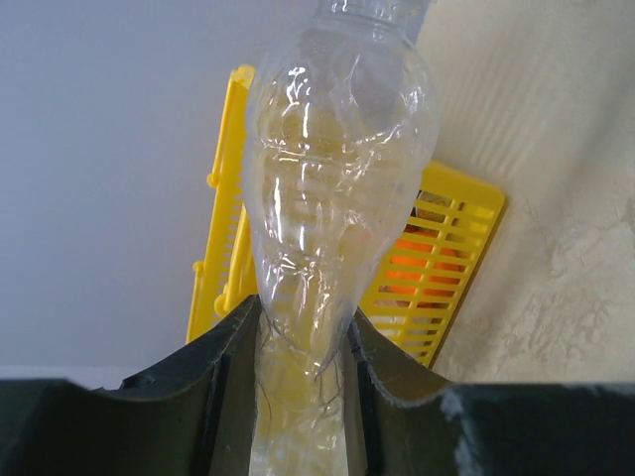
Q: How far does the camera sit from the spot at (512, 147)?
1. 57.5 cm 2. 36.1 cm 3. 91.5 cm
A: 2.
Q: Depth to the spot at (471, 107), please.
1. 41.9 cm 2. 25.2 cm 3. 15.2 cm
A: 1.
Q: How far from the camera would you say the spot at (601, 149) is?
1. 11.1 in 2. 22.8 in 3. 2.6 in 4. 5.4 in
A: 1.
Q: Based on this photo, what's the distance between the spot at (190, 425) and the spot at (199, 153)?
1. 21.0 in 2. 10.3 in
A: 1.
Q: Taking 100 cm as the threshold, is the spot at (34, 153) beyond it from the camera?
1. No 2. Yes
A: 1.
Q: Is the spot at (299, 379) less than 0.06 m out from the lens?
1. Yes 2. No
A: 2.
